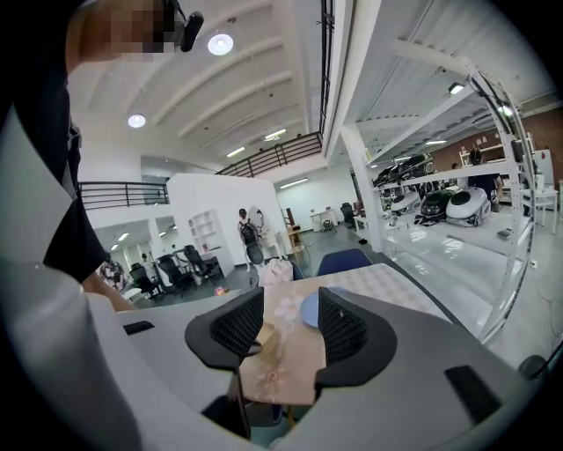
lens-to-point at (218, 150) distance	7.13 m
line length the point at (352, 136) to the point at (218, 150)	8.02 m
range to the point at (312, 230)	5.92 m
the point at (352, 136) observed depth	1.89 m
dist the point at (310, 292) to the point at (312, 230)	5.35 m
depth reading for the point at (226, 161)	7.81 m
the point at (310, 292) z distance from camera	0.69 m
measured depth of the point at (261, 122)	5.94 m
